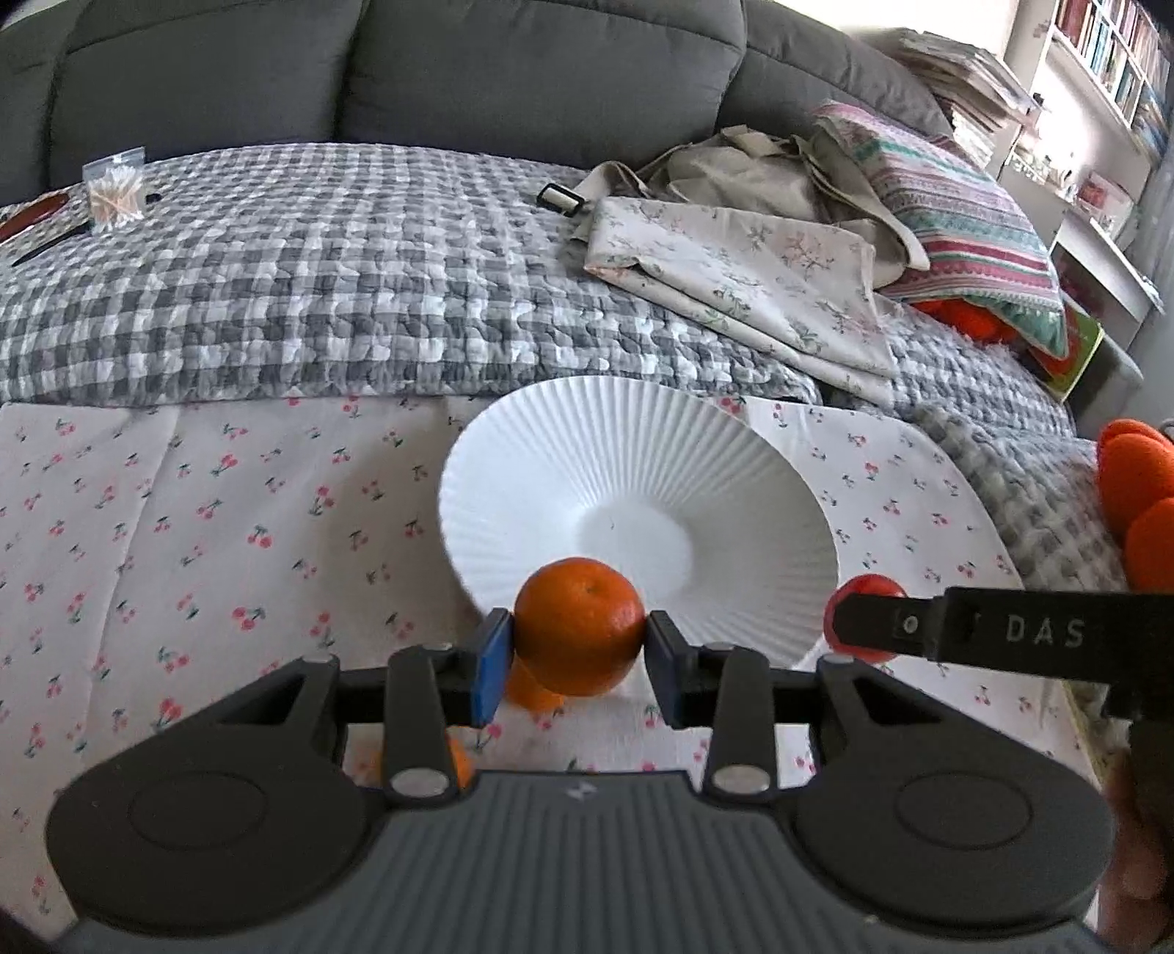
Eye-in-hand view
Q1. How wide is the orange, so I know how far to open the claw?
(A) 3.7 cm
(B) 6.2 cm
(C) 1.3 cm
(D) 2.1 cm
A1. A

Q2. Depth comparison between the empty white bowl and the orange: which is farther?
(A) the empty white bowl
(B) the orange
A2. A

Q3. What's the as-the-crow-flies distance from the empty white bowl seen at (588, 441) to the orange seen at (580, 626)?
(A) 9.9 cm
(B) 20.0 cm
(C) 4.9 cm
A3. B

